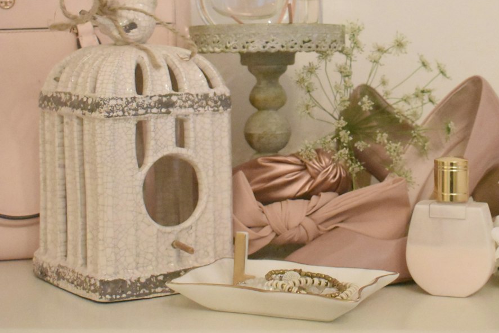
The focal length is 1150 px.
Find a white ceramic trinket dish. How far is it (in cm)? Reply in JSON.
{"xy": [276, 302], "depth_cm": 71.1}
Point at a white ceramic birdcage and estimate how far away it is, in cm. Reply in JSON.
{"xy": [132, 171], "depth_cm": 75.0}
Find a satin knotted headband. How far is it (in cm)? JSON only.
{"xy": [331, 223], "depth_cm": 82.2}
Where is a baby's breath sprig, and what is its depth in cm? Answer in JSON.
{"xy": [366, 102], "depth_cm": 86.1}
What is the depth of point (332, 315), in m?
0.707
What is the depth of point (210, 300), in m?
0.730
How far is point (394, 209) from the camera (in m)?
0.811
